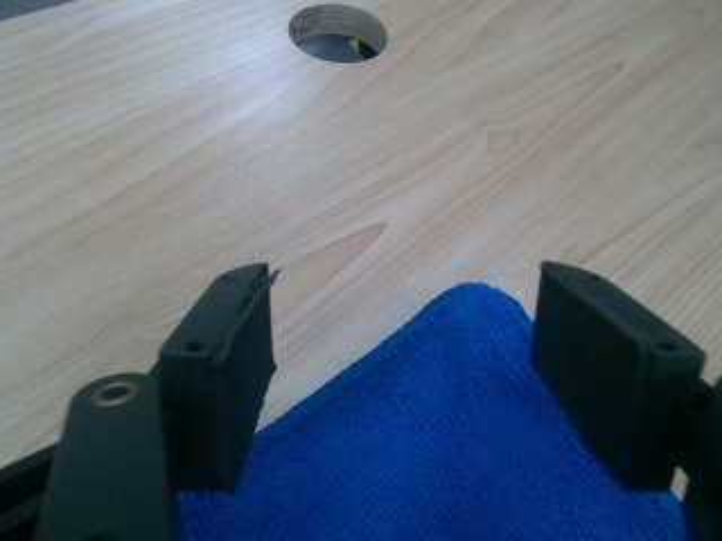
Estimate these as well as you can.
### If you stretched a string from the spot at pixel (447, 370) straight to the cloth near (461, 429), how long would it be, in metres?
0.017 m.

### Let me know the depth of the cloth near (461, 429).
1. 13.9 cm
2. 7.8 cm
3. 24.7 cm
1

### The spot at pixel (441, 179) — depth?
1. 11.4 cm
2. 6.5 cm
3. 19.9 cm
3

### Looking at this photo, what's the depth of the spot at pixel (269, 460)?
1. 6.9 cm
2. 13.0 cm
2

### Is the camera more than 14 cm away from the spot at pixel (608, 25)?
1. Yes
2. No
1

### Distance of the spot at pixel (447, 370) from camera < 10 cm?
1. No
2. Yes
1

